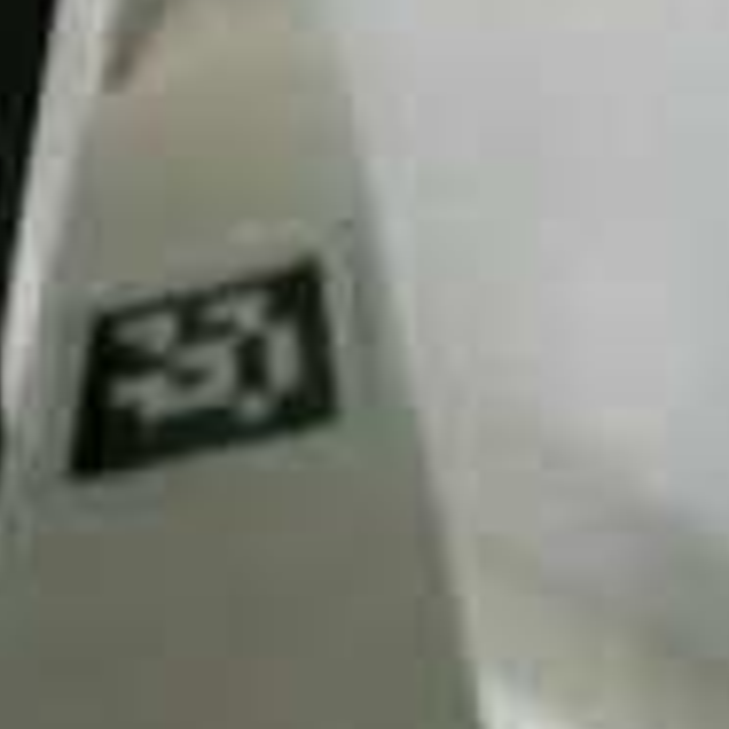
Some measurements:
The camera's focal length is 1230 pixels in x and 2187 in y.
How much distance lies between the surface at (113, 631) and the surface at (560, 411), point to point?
Straight line: 4.9 in.
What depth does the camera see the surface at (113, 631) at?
Approximately 2.9 in.
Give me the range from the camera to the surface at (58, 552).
About 3.2 in.
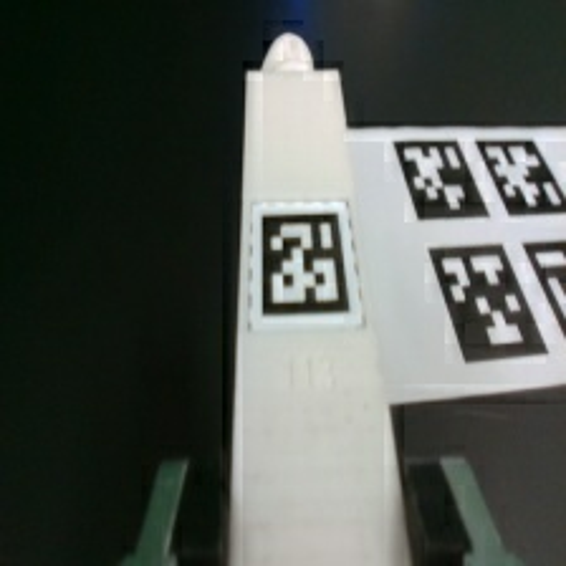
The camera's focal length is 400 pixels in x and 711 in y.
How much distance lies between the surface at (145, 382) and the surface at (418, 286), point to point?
Straight line: 5.6 in.
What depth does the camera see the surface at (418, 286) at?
Approximately 8.6 in.
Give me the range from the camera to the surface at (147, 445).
About 6.5 in.
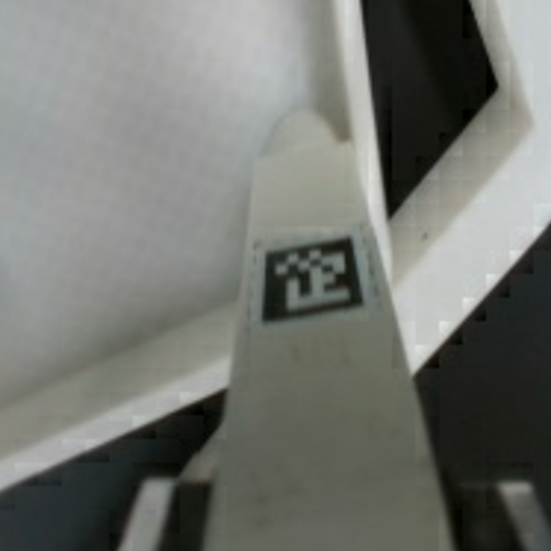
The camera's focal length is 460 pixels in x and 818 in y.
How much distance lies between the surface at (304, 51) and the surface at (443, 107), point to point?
Straight line: 2.3 in.
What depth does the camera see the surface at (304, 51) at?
Approximately 5.6 in.
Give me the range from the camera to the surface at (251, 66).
About 5.7 in.
